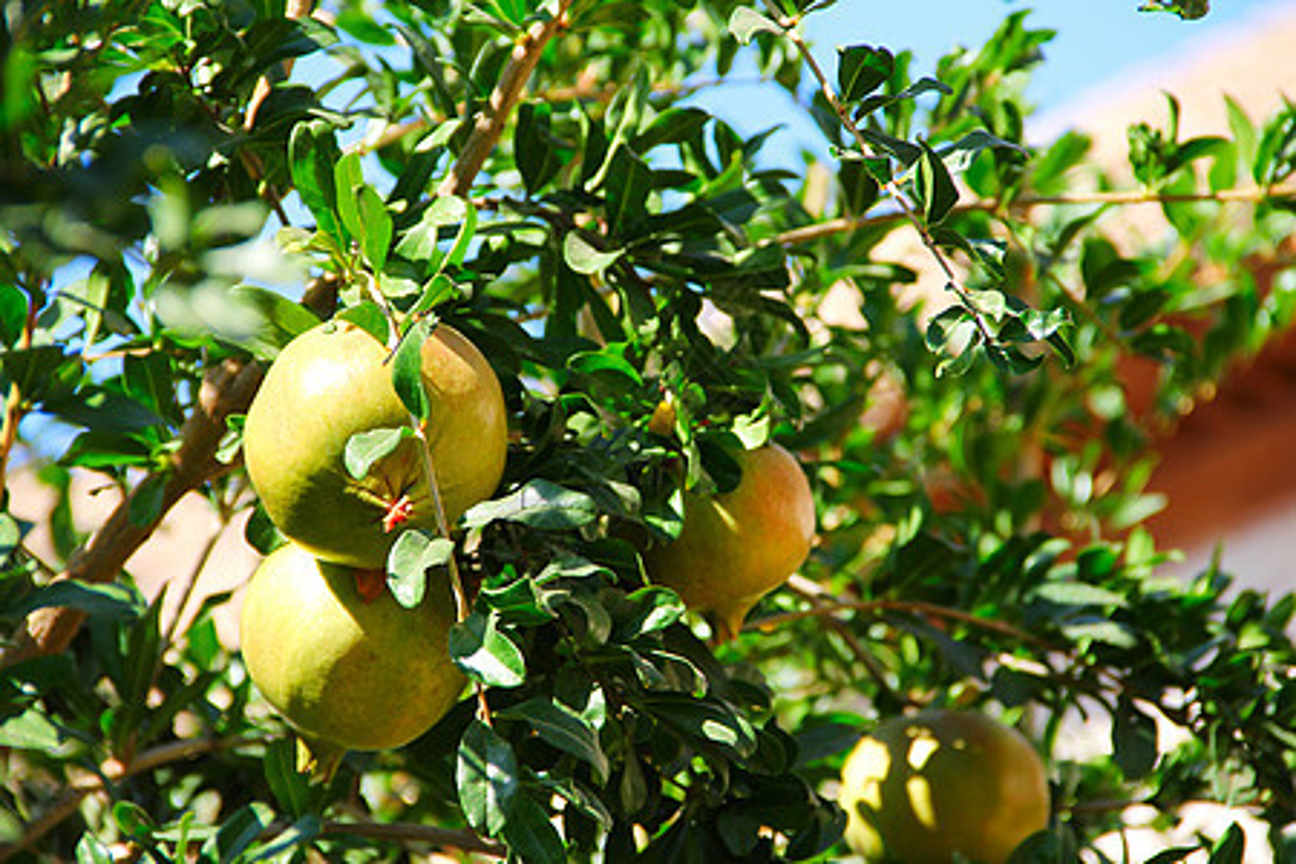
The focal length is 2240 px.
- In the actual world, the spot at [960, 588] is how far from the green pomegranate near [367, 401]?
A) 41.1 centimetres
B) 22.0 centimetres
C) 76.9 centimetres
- A)
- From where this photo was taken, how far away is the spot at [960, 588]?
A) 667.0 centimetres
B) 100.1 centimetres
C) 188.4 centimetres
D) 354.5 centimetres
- B)
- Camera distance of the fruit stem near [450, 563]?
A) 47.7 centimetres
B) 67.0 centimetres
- B)
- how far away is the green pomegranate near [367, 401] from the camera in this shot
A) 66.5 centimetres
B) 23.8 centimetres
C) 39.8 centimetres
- A)
